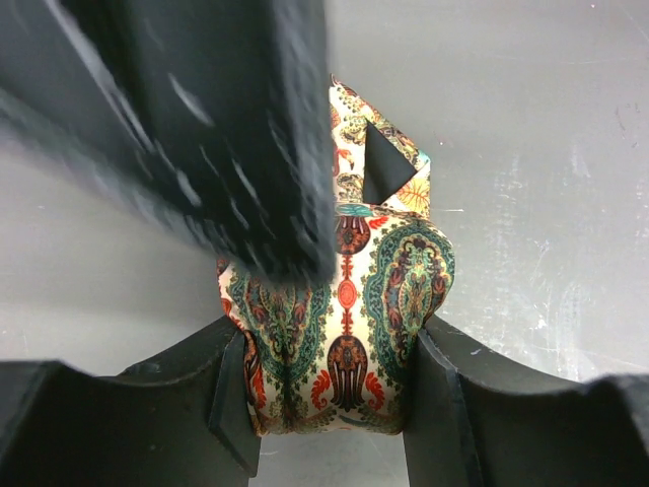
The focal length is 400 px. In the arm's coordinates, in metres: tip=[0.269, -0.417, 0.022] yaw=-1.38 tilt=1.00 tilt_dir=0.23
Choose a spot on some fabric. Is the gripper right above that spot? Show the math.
Fabric: pixel (330, 347)
Where the gripper would land: (332, 295)
Error right in the picture ≈ 0.004 m
Error up in the picture ≈ -0.013 m
Picture right, in the arm's axes = (cos(yaw), sin(yaw)) = (cos(-1.38), sin(-1.38)) = (0.190, -0.982)
Picture up, in the arm's axes = (-sin(yaw), cos(yaw)) = (0.982, 0.190)
Move = error right × picture right + error up × picture up = 0.004 × (0.190, -0.982) + (-0.013) × (0.982, 0.190) = (-0.012, -0.006) m
Goal = tip + move = (0.269, -0.417) + (-0.012, -0.006) = (0.257, -0.423) m
Distance to move = √((-0.012)² + (-0.006)²) = 0.013 m
Lined up (within 0.02 m)? 0.013 < 0.02, so yes
